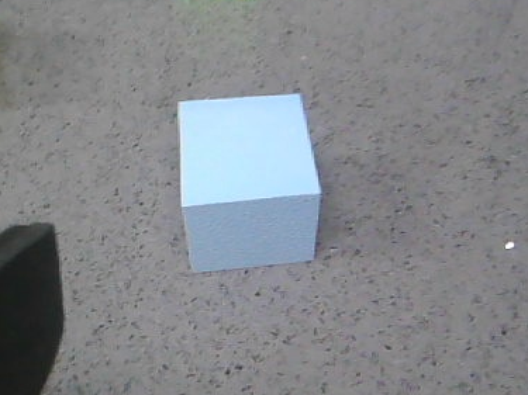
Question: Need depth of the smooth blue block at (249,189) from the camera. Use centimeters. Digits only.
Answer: 30.0

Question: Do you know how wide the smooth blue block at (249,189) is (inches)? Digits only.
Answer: 2.3

